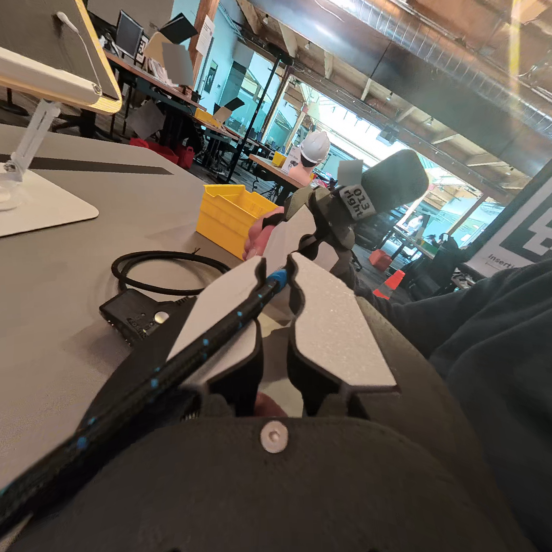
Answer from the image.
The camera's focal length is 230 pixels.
Q: Estimate the distance between the camera and the grey table at [89, 298].
A: The depth is 0.26m.
Q: Verify: the spot at [454, 55] has smaller depth from the camera than the spot at [526, 134]. Reply YES or NO.
A: YES
Q: From the camera, how far is the spot at [493, 84]?
A: That's 2.87m.
Q: Estimate depth: the spot at [373, 285].
A: Maybe 3.41m.
Q: Can you estimate how far the grey table at [89, 298] is from the spot at [493, 84]?
A: Looks like 4.58m.
Q: What's the distance to the spot at [34, 35] from the camera position?
A: It's roughly 0.26m from the lens.
Q: Could you check if the spot at [533, 130] is closer to the camera than 2m? Reply YES or NO.
A: NO
Q: If I'm looking through this camera, how far away is the spot at [13, 315]?
A: Around 0.21m.
